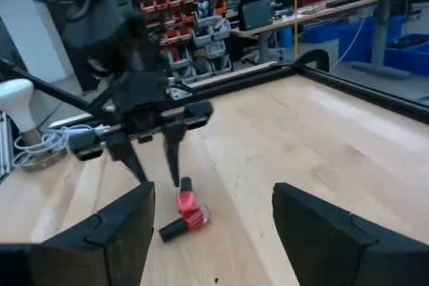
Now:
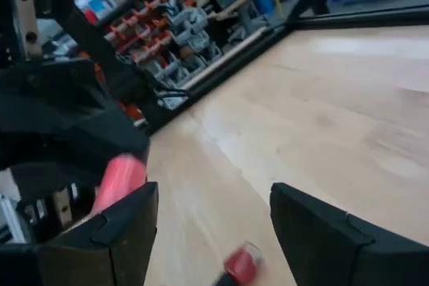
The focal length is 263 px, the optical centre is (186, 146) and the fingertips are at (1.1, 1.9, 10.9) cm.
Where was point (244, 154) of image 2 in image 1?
[222, 153]
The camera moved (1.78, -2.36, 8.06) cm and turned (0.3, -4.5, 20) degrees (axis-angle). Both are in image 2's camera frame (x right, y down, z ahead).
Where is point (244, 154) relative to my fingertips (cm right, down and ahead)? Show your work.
In image 1: (222, 153)
Lens distortion: small
Corrected for the turn = (222, 153) rotated by (-0.3, 4.5, -20) degrees = (243, 138)
Disparity in y = 138 − 154 = -16 px
Pixels from centre = 138 − 146 = -8 px
Depth = (focal length × move down − pixels from centre × move ahead) ÷ disparity = (263 × (-2.36) − (-8) × 8.06) ÷ (-16) = (-620.68 − (-64.48)) ÷ (-16) = -556.2 ÷ (-16) = 34.8 cm
Right of the camera = (x − centre x) × depth ÷ focal length = (244 − 186) × 34.8 ÷ 263 = 7.7 cm
Down from the camera = (y − centre y) × depth ÷ focal length = (154 − 146) × 34.8 ÷ 263 = 1.1 cm
Offset = (right, down, depth) − fingertips = (7.7, 1.1, 34.8) − (1.1, 1.9, 10.9) = (6.6, -0.8, 23.9) cm
Between the fingers? no
